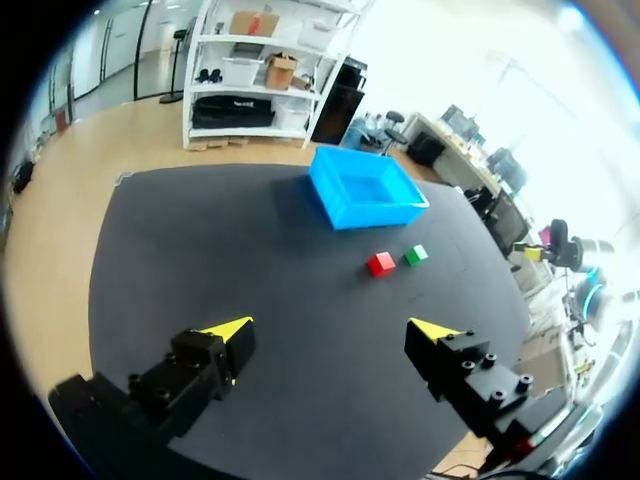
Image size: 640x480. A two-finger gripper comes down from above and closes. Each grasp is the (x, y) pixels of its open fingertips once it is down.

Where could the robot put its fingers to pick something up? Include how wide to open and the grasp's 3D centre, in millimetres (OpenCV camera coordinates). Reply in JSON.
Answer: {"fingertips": [[369, 251], [385, 283]], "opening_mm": 65, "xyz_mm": [83, 38, 354]}

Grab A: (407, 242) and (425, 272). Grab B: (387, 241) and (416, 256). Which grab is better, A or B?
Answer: A

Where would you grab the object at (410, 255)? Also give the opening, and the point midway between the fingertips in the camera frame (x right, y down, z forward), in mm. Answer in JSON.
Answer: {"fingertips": [[399, 249], [426, 265]], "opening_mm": 73, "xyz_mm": [170, 26, 402]}

